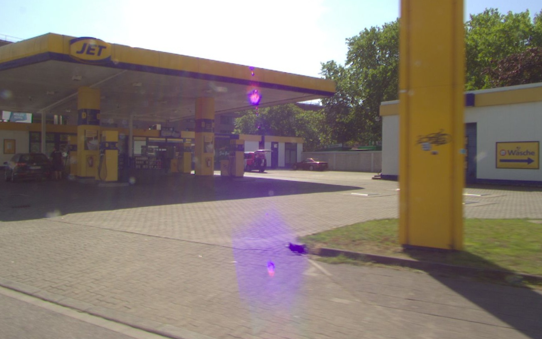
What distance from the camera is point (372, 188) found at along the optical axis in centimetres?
1900

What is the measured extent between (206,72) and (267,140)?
1091 inches

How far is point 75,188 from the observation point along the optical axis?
54.9ft

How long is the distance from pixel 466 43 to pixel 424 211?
2.29m

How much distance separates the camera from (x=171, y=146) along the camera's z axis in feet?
143

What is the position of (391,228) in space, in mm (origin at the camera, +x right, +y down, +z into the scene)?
(2261, 1063, 7796)

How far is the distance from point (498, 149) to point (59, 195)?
19.3m

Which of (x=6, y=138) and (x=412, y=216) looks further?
(x=6, y=138)

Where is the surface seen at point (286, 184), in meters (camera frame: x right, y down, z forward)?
(0.77, 0.71, 20.14)

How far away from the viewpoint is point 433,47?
581cm

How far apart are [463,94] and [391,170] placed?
19296 mm

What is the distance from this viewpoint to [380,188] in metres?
19.0

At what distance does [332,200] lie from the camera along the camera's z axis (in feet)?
46.5

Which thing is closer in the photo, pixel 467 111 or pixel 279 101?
pixel 467 111

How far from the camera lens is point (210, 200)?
13.9 m

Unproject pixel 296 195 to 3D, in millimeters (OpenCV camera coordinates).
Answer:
(969, 946, 15723)

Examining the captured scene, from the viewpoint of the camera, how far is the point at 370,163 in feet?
134

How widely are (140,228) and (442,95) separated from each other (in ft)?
21.0

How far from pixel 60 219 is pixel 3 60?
9.63 meters

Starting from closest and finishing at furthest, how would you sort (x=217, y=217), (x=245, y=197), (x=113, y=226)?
1. (x=113, y=226)
2. (x=217, y=217)
3. (x=245, y=197)

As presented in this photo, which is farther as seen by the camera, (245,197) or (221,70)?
(221,70)

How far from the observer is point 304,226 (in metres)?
9.10

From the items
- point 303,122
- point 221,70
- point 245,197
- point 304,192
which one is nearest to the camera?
point 245,197
